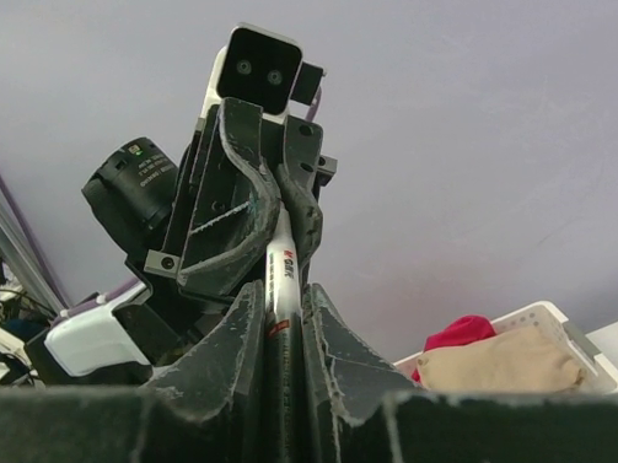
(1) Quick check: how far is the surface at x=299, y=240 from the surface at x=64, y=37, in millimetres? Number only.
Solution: 655
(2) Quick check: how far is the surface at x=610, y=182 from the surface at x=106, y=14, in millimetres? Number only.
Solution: 734
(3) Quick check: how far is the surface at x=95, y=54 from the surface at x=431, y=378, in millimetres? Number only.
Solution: 615
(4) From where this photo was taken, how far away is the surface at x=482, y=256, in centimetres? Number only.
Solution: 81.1
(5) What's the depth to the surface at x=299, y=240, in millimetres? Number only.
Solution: 179
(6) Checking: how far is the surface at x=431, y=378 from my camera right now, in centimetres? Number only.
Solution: 69.1
